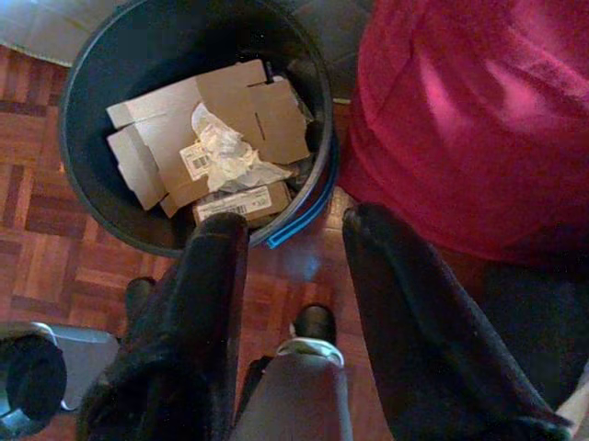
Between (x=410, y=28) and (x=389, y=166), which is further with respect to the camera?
(x=389, y=166)

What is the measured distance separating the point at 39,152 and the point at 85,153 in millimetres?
393

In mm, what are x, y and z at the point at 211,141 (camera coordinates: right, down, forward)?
(-111, -104, 513)

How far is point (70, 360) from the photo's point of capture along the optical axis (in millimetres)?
369

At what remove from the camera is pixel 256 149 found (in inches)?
19.79

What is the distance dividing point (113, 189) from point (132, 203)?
2.8 cm

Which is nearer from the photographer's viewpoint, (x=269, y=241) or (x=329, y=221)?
(x=269, y=241)

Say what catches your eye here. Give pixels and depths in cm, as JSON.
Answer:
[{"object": "small labelled box", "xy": [244, 203], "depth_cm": 49.9}, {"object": "crumpled white paper", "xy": [222, 152], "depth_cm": 49.5}, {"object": "black trash bin", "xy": [93, 211], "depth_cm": 39.0}]

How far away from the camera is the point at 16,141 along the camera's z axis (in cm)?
72.0

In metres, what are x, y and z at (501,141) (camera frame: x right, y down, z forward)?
(0.154, -0.055, 0.268)

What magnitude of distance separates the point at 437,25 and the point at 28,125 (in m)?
0.787

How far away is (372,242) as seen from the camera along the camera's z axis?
0.261ft

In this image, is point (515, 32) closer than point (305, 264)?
Yes

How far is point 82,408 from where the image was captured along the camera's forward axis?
60 mm

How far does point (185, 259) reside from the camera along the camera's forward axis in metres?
0.071

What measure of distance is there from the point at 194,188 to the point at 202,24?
0.721 ft

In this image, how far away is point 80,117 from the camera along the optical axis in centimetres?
41.6

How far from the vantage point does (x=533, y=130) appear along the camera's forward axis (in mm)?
240
